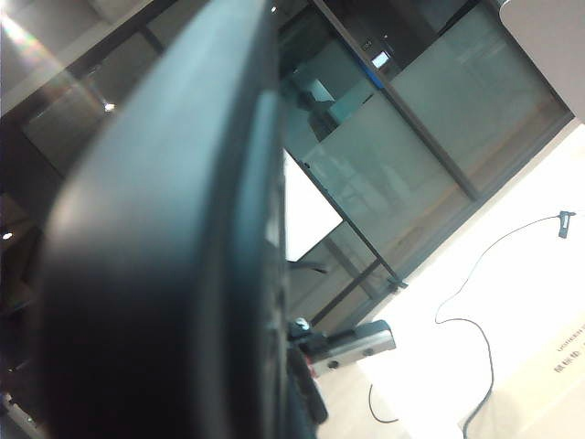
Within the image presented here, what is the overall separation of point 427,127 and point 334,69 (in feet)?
2.443

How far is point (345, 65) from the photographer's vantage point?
9.172 ft

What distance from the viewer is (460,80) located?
2866mm

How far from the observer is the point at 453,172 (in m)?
2.784

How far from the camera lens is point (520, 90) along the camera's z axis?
2897 millimetres

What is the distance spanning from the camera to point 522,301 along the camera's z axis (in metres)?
0.614

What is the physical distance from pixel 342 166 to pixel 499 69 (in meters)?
1.307

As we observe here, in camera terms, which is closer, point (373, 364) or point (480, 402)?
point (480, 402)

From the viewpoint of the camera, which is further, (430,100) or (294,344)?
(430,100)

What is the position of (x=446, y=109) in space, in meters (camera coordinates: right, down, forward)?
(1.016, -0.744, 2.850)

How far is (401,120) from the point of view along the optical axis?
9.180 feet

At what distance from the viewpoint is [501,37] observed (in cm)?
290.2

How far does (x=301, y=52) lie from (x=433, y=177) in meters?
1.221

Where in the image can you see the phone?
(154, 238)

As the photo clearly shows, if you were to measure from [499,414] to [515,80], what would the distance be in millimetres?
3054

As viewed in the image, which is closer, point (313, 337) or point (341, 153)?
point (313, 337)

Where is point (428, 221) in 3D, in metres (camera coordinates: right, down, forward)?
(0.870, 0.024, 2.774)

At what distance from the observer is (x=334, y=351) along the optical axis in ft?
0.738
